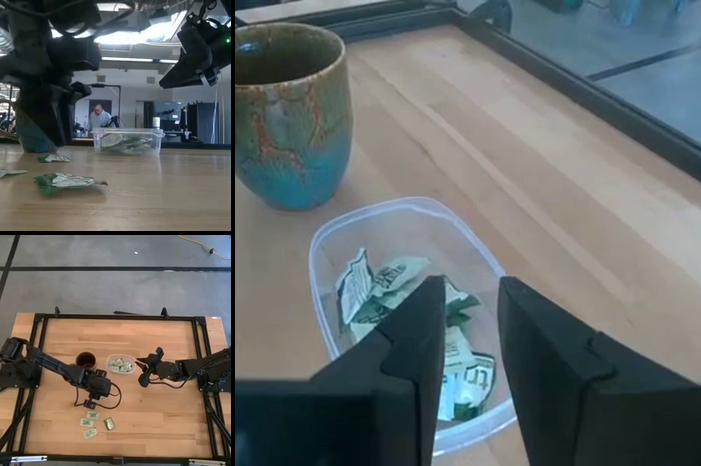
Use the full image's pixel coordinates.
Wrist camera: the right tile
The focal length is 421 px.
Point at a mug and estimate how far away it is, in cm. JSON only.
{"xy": [271, 110], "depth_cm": 24.4}
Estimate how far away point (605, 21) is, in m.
3.11
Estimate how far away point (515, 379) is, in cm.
9.4
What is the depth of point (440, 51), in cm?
56.2
